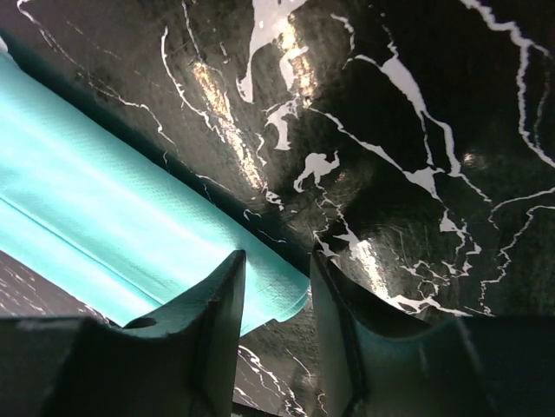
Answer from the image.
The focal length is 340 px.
Measured in 3D, the distance from the spot at pixel column 52, row 71 to the spot at pixel column 23, row 190 is 89mm.
The photo places the spot at pixel column 343, row 21 at a depth of 84mm.
The spot at pixel column 140, row 249 is at a depth of 192mm.
In this image, the depth of the spot at pixel column 23, row 190 is roughly 190mm.
In this photo, of the spot at pixel column 52, row 71 and the spot at pixel column 209, row 347, the one closer to the camera is the spot at pixel column 209, row 347.
Measured point to point, the spot at pixel column 343, row 21 and the spot at pixel column 473, row 283 are 102mm apart.
The spot at pixel column 450, row 282 sits 129mm from the camera.
